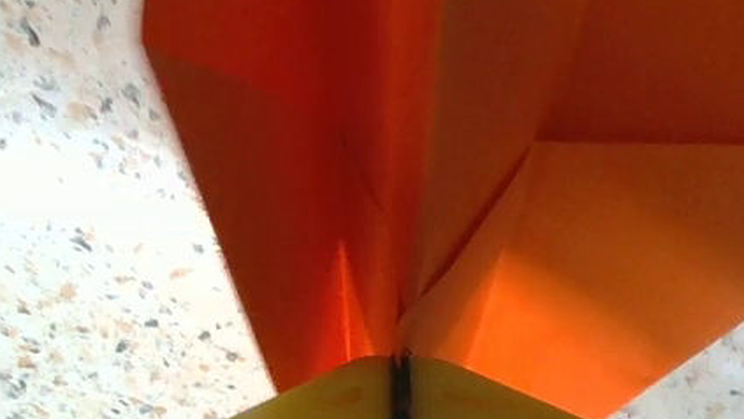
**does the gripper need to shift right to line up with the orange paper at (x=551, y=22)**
yes

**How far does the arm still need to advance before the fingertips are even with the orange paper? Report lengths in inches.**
1.5

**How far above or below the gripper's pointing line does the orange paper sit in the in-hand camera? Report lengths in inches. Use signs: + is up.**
+1.6

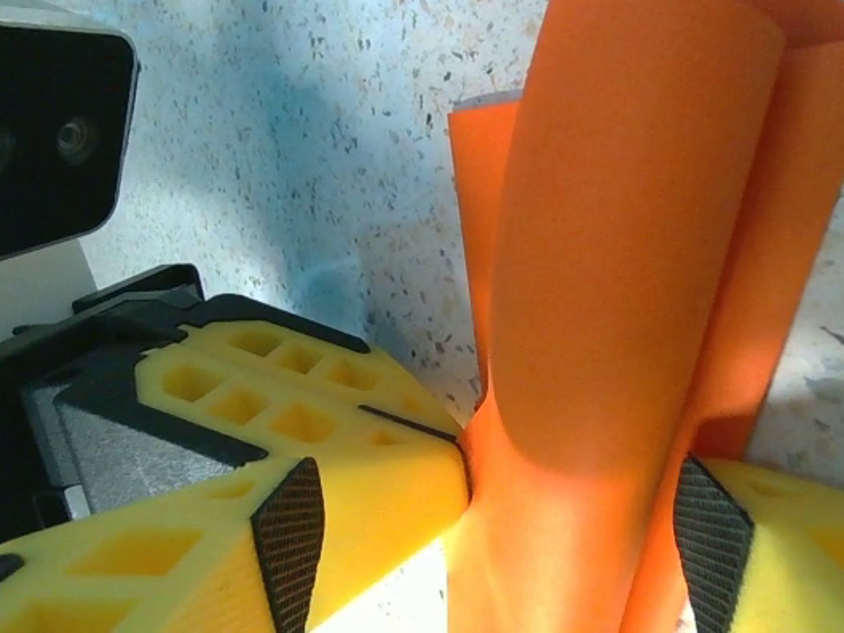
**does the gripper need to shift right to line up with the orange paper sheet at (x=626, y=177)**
yes

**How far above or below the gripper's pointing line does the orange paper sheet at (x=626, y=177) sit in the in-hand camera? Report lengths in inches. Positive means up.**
+1.9

